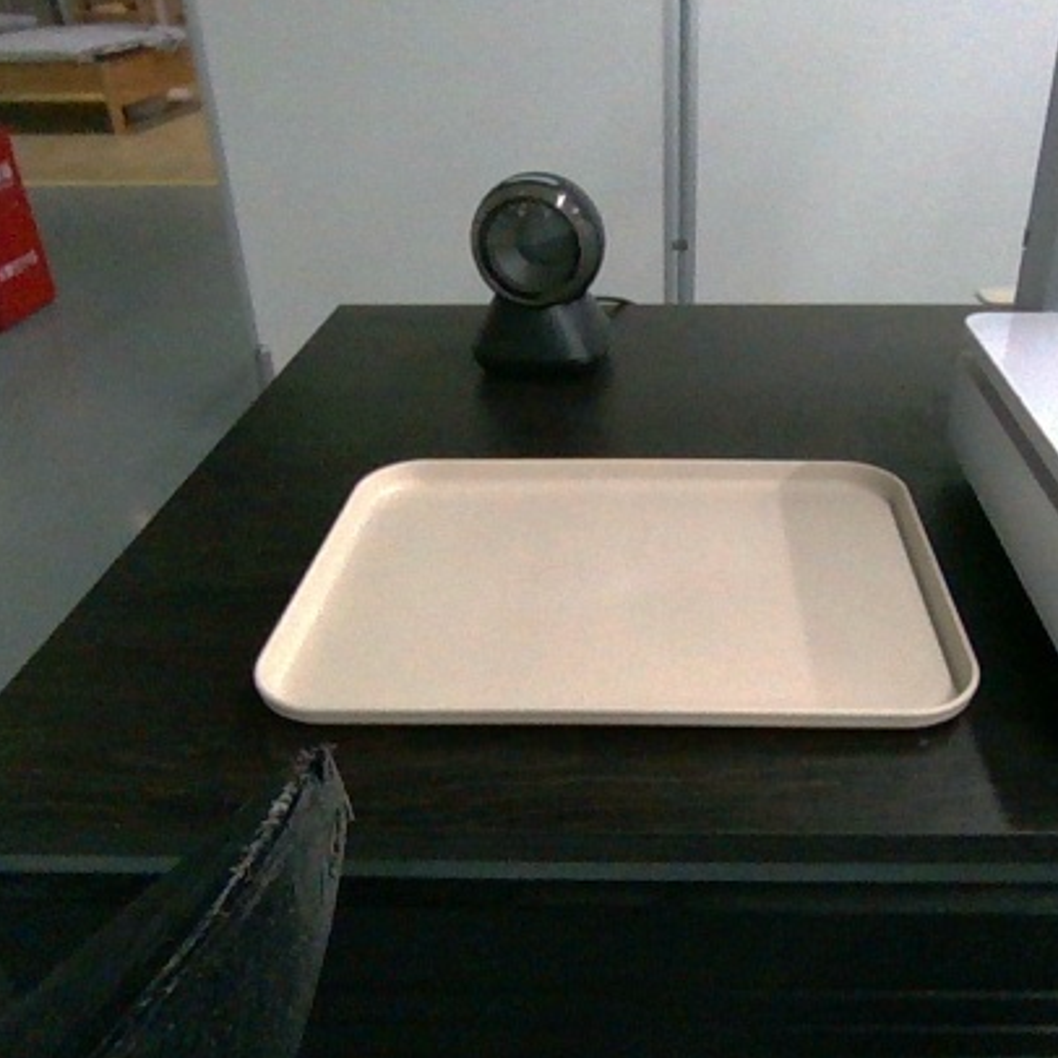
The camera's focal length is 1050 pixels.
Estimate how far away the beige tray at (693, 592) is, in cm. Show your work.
Actual size ~ 30.6 cm
Edge pixels: (299, 589), (947, 595)
Size in pixels = sqrt((947 - 299)**2 + (595 - 589)**2) = 648 px
Distance from the camera = focal length * actual size / size in pixels = 1050 * 30.6 / 648 = 49.6 cm
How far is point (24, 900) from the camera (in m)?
0.41
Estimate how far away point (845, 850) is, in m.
0.38
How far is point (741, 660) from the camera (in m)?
0.47
